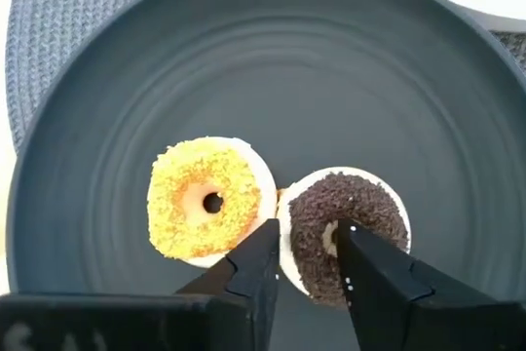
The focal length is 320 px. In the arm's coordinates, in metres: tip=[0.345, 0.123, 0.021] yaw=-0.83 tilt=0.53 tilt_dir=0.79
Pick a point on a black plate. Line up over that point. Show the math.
Black plate: at (74, 146)
Going straight down, the gripper lands at: (299, 234)
Offset right in the image ≈ -0.083 m
Offset up in the image ≈ 0.032 m
Image right, in the arm's axes = (cos(yaw), sin(yaw)) = (cos(-0.83), sin(-0.83)) = (0.675, -0.738)
Image up, in the arm's axes = (-sin(yaw), cos(yaw)) = (0.738, 0.675)
Move = offset right * image right + offset up * image up = -0.083 * (0.675, -0.738) + 0.032 * (0.738, 0.675) = (-0.032, 0.083) m
New position = tip + move = (0.345, 0.123) + (-0.032, 0.083) = (0.313, 0.206) m
Length of the move = sqrt((-0.032)^2 + 0.083^2) = 0.089 m
Lined up already (within 0.02 m)? 0.089 >= 0.02, so no
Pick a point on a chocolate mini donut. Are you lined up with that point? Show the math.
Chocolate mini donut: at (346, 199)
Going straight down, the gripper lands at: (299, 234)
Offset right in the image ≈ 0.016 m
Offset up in the image ≈ 0.011 m
Image right, in the arm's axes = (cos(yaw), sin(yaw)) = (cos(-0.83), sin(-0.83)) = (0.675, -0.738)
Image up, in the arm's axes = (-sin(yaw), cos(yaw)) = (0.738, 0.675)
Move = offset right * image right + offset up * image up = 0.016 * (0.675, -0.738) + 0.011 * (0.738, 0.675) = (0.019, -0.004) m
New position = tip + move = (0.345, 0.123) + (0.019, -0.004) = (0.364, 0.119) m
Length of the move = sqrt(0.019^2 + (-0.004)^2) = 0.019 m
Lined up (within 0.02 m)? 0.019 < 0.02, so yes
